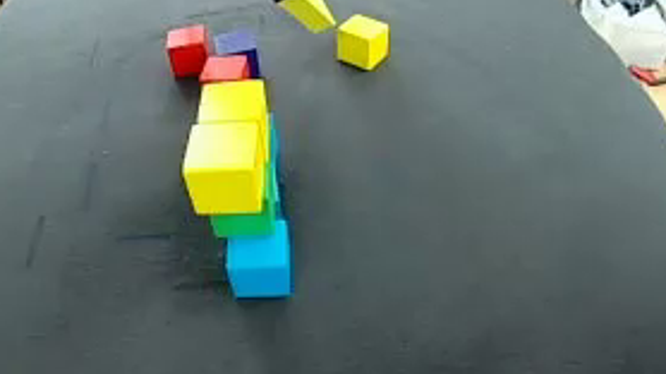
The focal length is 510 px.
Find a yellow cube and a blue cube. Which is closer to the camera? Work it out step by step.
Yellow cube: pixel (223, 157), depth ~ 21.1 cm
Blue cube: pixel (255, 260), depth ~ 24.9 cm
Compare the depths: 21.1 < 24.9
Answer: yellow cube
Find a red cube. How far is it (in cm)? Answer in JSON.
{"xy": [185, 39], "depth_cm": 38.6}
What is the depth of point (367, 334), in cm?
24.9
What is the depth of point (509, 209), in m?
0.29
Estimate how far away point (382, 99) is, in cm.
36.1
